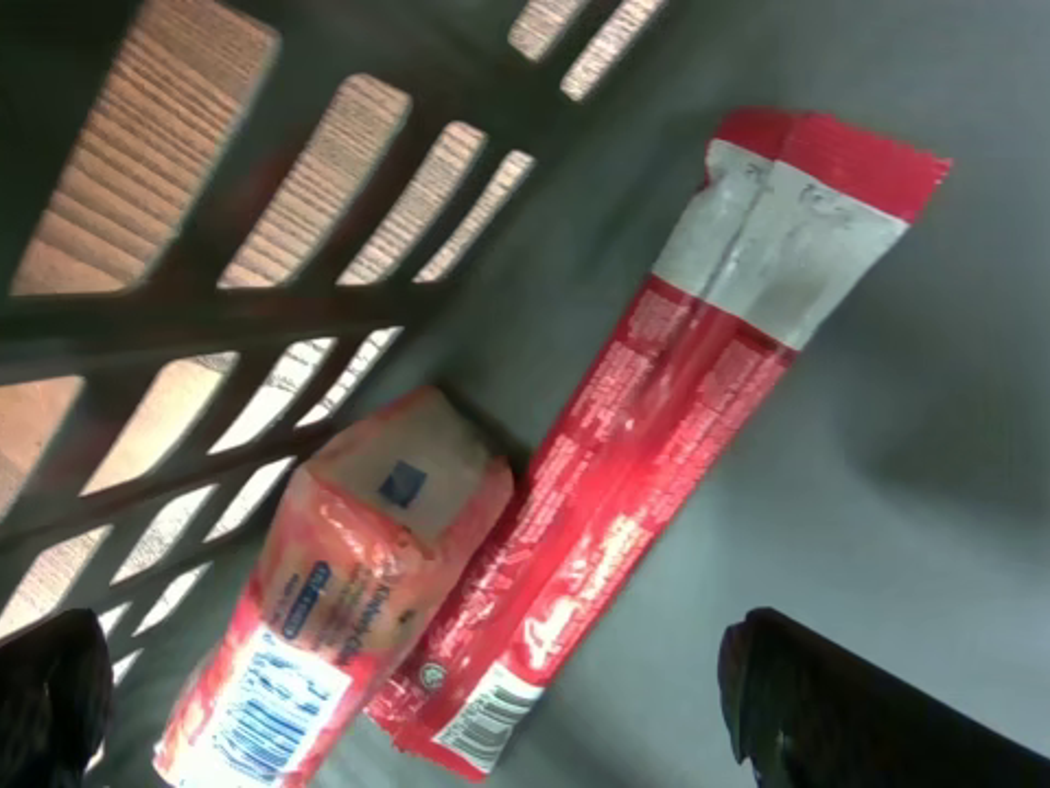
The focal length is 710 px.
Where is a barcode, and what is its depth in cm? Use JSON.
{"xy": [285, 688], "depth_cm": 11.3}
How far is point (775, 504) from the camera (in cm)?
13.2
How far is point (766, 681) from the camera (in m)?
0.09
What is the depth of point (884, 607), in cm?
13.0
